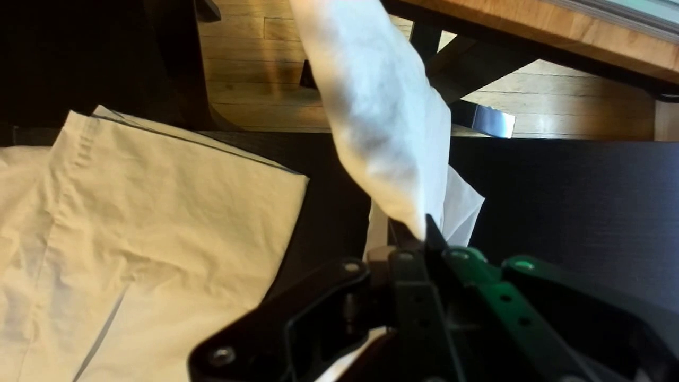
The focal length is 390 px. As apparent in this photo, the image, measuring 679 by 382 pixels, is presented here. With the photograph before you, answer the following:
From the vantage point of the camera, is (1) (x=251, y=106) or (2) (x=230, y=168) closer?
(2) (x=230, y=168)

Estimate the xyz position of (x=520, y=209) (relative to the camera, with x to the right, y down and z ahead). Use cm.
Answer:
(20.8, 1.9, 45.4)

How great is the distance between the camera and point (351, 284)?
11.3 centimetres

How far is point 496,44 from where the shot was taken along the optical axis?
53.5cm

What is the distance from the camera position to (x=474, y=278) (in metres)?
0.11

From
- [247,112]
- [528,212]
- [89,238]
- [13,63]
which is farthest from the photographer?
[247,112]

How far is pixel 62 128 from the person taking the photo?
380 mm

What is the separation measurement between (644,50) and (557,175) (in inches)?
8.24

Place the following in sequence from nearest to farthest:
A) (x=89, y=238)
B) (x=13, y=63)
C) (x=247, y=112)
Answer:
(x=89, y=238) → (x=13, y=63) → (x=247, y=112)

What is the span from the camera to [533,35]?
1.618 ft

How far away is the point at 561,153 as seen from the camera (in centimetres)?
46.2

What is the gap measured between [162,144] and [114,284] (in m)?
0.14

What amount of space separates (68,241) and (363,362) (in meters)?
0.39

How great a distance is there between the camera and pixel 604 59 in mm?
516

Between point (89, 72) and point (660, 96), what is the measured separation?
923mm

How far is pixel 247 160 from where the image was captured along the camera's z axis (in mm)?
406

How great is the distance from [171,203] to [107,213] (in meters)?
0.06

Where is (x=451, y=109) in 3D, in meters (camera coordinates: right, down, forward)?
(0.311, -0.238, 1.099)

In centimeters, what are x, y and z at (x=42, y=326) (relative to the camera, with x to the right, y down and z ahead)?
(-28.6, 12.7, 37.2)

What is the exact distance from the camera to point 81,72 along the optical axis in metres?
0.67

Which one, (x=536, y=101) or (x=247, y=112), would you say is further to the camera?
(x=536, y=101)

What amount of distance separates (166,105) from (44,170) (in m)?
0.35
